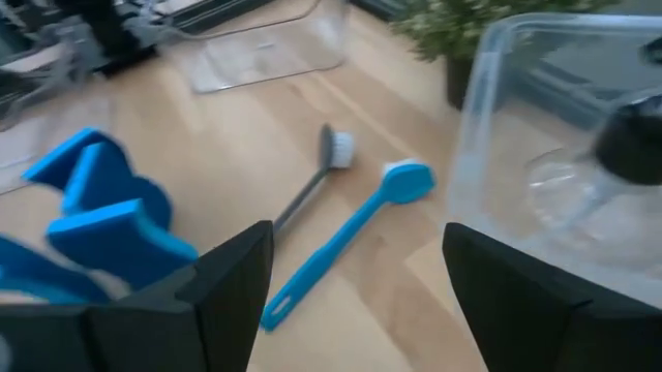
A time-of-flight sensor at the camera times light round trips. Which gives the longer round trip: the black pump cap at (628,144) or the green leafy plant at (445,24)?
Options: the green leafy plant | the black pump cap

the green leafy plant

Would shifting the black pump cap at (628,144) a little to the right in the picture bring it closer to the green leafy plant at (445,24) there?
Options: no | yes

no

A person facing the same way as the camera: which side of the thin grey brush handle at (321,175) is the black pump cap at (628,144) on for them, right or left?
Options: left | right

right

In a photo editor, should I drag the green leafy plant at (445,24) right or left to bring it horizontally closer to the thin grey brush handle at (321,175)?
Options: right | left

left

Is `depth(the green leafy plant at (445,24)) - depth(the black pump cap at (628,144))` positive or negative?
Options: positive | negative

positive

